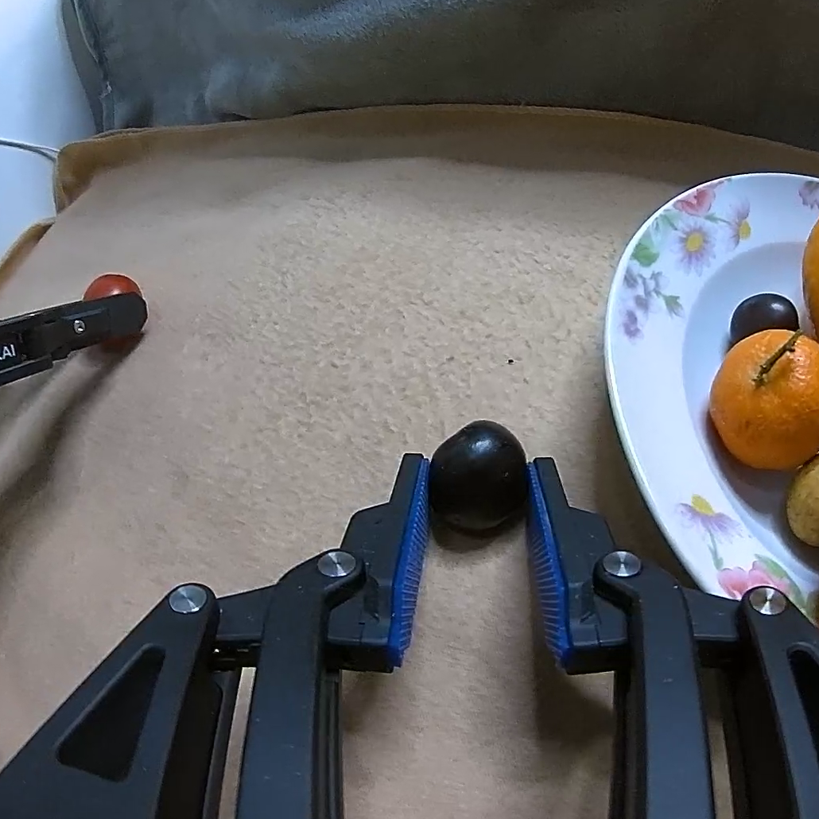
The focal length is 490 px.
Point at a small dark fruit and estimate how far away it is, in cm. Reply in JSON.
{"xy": [479, 485], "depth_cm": 11.0}
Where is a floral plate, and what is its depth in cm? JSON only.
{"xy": [731, 238], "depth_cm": 14.8}
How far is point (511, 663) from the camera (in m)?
0.098
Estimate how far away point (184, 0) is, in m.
0.208
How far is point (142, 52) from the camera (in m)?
0.242
